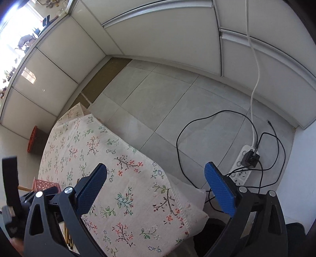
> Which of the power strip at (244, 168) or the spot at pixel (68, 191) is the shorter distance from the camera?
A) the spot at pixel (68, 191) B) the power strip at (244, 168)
A)
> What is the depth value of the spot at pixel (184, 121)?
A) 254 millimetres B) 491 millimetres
B)
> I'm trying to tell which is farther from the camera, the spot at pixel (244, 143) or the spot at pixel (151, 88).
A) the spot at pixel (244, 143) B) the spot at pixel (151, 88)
B)
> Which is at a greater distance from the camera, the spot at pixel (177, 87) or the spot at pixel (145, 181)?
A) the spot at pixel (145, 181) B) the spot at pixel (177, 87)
B)
